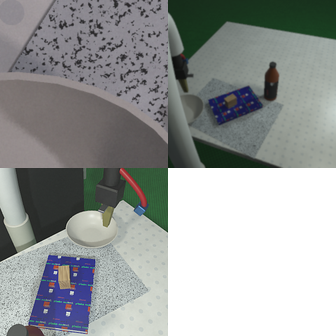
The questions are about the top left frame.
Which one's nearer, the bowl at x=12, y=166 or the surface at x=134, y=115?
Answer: Should be the surface at x=134, y=115.
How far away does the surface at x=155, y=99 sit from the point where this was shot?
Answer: Estimated at 199 mm.
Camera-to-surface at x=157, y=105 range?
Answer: Around 201 mm.
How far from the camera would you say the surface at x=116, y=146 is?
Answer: The depth is 192 mm.
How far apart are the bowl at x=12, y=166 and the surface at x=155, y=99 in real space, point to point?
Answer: About 82 mm, straight-line.
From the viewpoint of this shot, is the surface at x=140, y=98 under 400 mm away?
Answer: Yes
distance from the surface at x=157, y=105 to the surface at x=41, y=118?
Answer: ~60 mm
